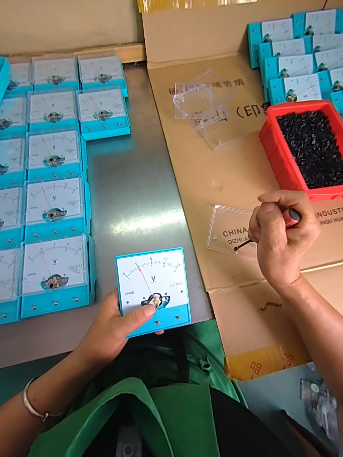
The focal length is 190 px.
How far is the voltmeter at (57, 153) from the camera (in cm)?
39.1
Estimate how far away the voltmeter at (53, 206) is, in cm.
35.3
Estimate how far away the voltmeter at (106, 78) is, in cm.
46.8
